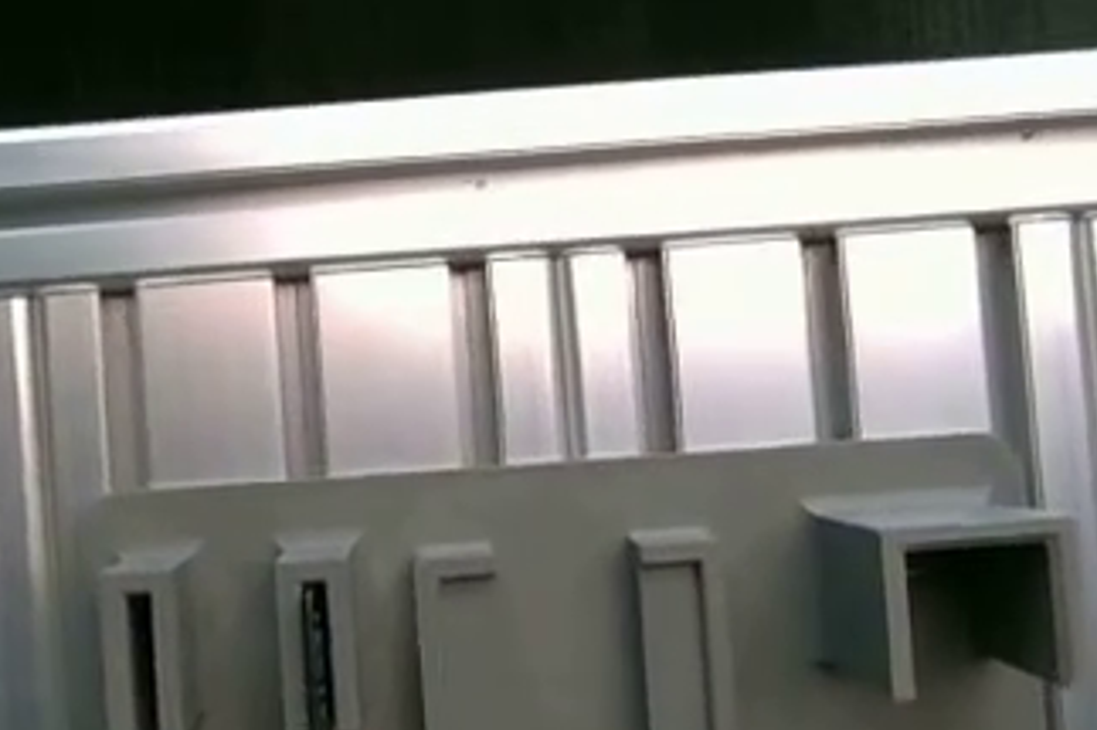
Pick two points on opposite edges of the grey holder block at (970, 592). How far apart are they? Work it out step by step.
True span ≈ 4.9 cm
Edge pixels: (820, 603), (1070, 585)
Span in the image = √((1070 − 820)² + (603 − 585)²) = 251 px
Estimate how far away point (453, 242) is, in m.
0.306
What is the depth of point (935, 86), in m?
0.306
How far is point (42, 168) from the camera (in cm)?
30.6
